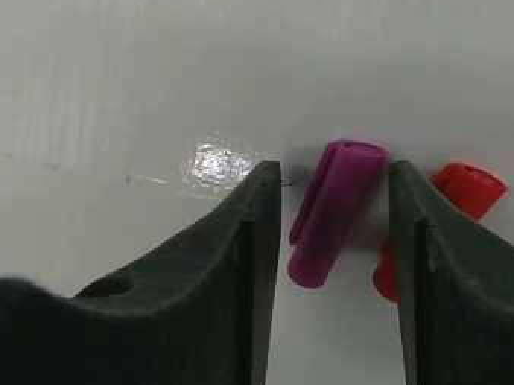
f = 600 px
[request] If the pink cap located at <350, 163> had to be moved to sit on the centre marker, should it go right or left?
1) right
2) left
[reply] 2) left
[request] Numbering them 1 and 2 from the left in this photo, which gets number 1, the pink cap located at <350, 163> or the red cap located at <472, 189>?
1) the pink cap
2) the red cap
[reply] 1) the pink cap
